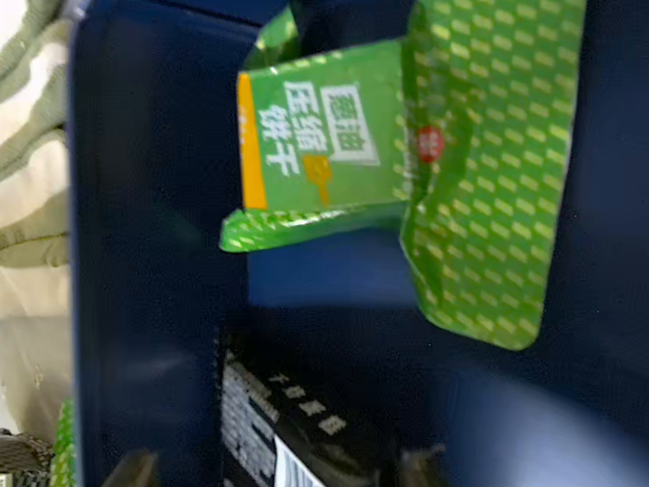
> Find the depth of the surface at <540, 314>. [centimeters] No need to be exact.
11
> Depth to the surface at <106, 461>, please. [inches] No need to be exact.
5
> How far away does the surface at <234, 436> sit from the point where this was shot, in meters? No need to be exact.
0.14
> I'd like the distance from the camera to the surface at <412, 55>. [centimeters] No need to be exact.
11
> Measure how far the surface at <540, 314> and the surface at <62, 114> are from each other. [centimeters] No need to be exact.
18
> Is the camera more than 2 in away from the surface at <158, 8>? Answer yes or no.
Yes.
